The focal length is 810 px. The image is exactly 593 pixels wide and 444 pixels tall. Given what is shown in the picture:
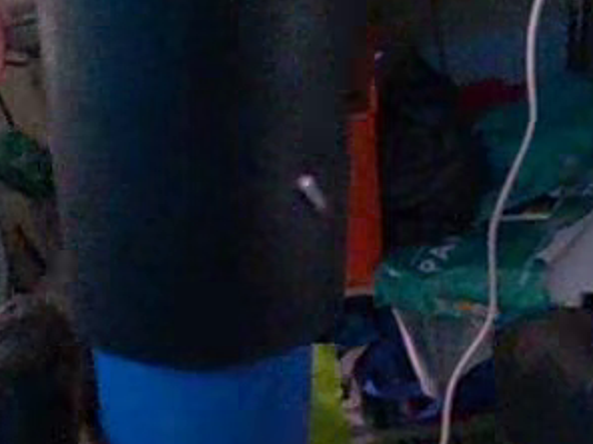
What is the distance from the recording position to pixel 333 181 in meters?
0.067

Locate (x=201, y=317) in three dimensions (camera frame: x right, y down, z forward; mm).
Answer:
(-8, 8, 64)

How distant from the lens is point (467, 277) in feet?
2.918

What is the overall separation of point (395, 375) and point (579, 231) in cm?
28.6

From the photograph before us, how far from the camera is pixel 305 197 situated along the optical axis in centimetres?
6.4

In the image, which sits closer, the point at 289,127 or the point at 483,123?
the point at 289,127

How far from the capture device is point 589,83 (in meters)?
1.077

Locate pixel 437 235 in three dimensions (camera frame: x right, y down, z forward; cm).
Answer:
(16.1, 1.7, 94.6)

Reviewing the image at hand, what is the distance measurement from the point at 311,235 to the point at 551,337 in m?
0.037

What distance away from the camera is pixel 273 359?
6.9 cm

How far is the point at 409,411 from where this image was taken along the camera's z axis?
1.027 meters

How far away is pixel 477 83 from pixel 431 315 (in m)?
0.377

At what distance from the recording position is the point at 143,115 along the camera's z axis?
0.060 meters

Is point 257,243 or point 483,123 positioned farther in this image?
point 483,123

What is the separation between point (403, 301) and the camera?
0.919 meters

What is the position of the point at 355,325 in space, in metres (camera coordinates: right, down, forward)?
(0.075, 0.134, 1.038)

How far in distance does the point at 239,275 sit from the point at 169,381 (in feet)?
0.041

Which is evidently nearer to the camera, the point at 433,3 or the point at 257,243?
the point at 257,243

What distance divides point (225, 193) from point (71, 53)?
0.054 feet

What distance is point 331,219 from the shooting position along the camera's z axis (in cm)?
6.7

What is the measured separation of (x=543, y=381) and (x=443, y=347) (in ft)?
3.089
